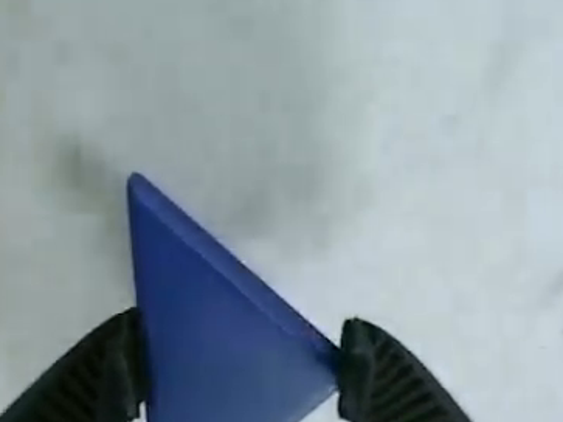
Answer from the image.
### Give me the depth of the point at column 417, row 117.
12.7 centimetres

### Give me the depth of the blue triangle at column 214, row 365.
12.2 centimetres

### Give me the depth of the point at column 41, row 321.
14.9 centimetres

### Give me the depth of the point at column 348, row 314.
14.8 centimetres

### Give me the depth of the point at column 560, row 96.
12.5 centimetres

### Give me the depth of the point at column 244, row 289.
11.7 centimetres

